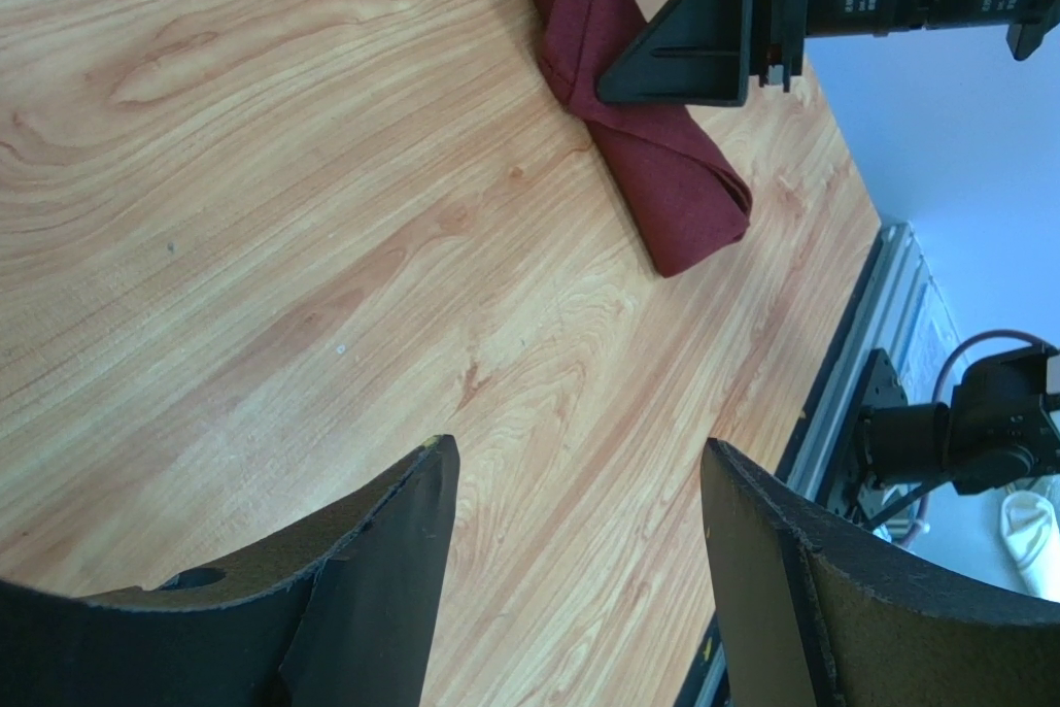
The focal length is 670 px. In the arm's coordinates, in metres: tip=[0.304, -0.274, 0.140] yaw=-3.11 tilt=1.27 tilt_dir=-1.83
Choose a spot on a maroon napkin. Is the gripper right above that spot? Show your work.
Maroon napkin: at (684, 189)
Spot straight below the gripper: (336, 496)
Offset right in the image ≈ 0.164 m
Offset up in the image ≈ 0.180 m
Image right, in the arm's axes = (cos(yaw), sin(yaw)) = (cos(-3.11), sin(-3.11)) = (-1.000, -0.032)
Image up, in the arm's axes = (-sin(yaw), cos(yaw)) = (0.032, -1.000)
Move = offset right × image right + offset up × image up = 0.164 × (-1.000, -0.032) + 0.180 × (0.032, -1.000) = (-0.158, -0.185) m
Target = tip + move = (0.304, -0.274) + (-0.158, -0.185) = (0.146, -0.459) m
Distance to move = √((-0.158)² + (-0.185)²) = 0.243 m
Lined up (within 0.02 m)? 0.243 ≥ 0.02, so no
